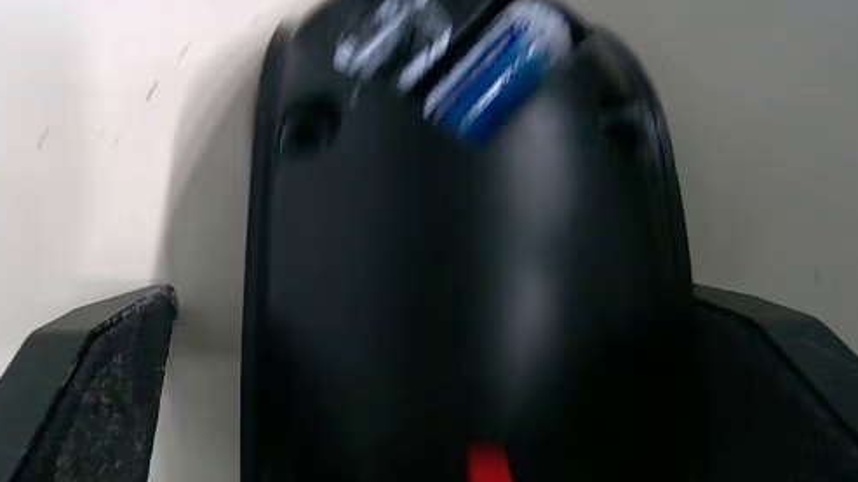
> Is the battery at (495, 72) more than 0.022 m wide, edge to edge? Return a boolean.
false
